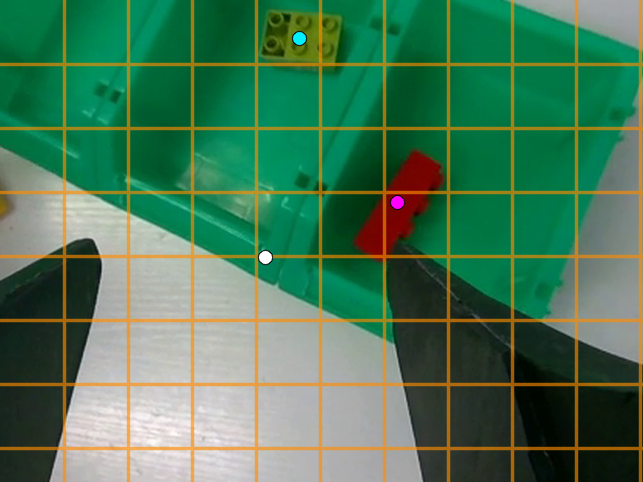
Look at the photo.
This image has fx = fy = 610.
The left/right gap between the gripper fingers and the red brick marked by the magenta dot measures 0.08 m to the right.
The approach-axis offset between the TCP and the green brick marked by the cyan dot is 0.22 m.
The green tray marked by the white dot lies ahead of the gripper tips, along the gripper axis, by 0.10 m.
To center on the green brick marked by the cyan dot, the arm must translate right.
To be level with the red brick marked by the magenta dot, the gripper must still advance 0.12 m.
